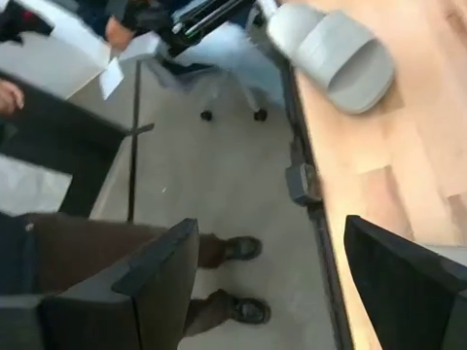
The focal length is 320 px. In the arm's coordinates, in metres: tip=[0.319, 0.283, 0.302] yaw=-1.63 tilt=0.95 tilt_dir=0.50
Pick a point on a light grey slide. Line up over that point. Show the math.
Light grey slide: at (333, 49)
Spot straight below the gripper: (428, 282)
Gap right in the picture ≈ -0.044 m
Gap up in the picture ≈ 0.295 m
Picture right, in the arm's axes = (cos(yaw), sin(yaw)) = (cos(-1.63), sin(-1.63)) = (-0.059, -0.998)
Picture up, in the arm's axes = (-sin(yaw), cos(yaw)) = (0.998, -0.059)
Move = gap right * picture right + gap up * picture up = -0.044 * (-0.059, -0.998) + 0.295 * (0.998, -0.059) = (0.297, 0.027) m
Goal = tip + move = (0.319, 0.283) + (0.297, 0.027) = (0.616, 0.310) m
Length of the move = sqrt(0.297^2 + 0.027^2) = 0.298 m
Lined up already (within 0.02 m)? 0.298 >= 0.02, so no
